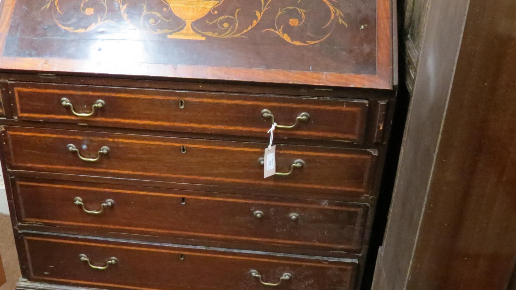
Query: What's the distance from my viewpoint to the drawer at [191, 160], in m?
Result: Roughly 1.76 m
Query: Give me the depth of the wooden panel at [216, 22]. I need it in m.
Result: Roughly 1.70 m
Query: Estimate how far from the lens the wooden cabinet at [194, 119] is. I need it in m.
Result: Roughly 1.70 m
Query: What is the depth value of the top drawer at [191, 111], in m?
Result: Roughly 1.69 m
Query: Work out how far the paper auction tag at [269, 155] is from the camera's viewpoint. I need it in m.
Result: Roughly 1.70 m
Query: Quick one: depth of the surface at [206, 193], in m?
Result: Roughly 1.79 m
